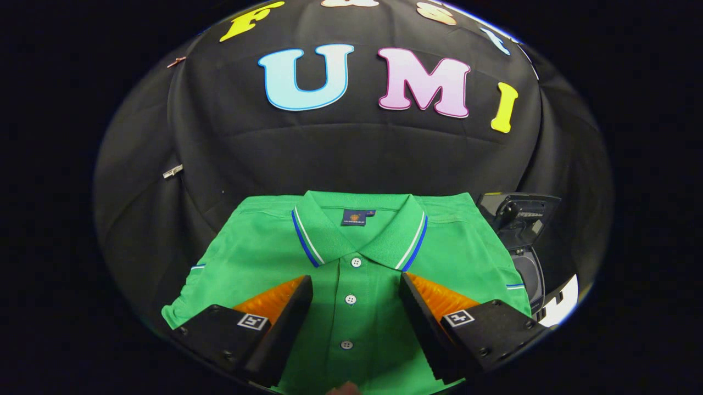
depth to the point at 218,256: 6.2 in
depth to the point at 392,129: 23.6 in
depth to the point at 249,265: 6.1 in
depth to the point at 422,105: 20.9 in
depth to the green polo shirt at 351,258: 6.5 in
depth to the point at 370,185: 29.5 in
